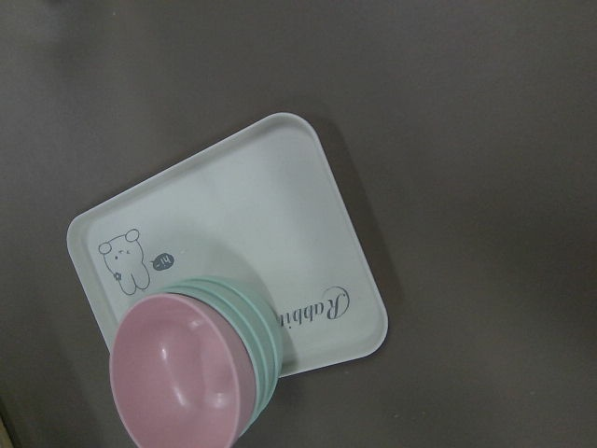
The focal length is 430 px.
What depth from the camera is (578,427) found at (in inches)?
12.98

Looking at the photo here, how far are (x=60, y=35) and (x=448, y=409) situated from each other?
1.699ft

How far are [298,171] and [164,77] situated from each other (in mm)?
161

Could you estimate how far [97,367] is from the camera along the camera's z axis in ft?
1.628

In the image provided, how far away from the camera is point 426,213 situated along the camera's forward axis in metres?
0.345

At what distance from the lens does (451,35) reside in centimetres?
32.0

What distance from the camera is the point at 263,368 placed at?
0.326 meters

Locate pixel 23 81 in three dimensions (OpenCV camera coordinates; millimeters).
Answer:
(-302, -155, 471)

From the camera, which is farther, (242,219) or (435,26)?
(242,219)

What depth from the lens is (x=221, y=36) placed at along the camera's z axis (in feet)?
1.256

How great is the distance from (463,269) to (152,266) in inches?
11.84

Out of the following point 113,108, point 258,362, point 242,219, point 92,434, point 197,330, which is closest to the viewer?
point 258,362

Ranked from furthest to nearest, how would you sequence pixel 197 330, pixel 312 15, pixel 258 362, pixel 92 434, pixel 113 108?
pixel 92 434, pixel 113 108, pixel 197 330, pixel 312 15, pixel 258 362

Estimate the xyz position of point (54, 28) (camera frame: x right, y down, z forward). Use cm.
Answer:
(-25.4, -20.1, 44.5)

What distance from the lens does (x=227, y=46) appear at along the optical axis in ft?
1.255

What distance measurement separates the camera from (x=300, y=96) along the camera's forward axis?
1.201 feet

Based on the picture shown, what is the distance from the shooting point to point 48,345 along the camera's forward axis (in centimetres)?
52.0

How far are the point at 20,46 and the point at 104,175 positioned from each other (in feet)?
0.570

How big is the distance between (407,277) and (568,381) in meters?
0.142

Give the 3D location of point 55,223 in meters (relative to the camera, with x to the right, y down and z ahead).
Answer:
(-0.275, 0.001, 0.486)

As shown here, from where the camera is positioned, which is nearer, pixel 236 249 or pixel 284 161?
pixel 284 161

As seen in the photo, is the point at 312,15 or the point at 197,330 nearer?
the point at 312,15

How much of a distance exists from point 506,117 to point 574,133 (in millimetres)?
46
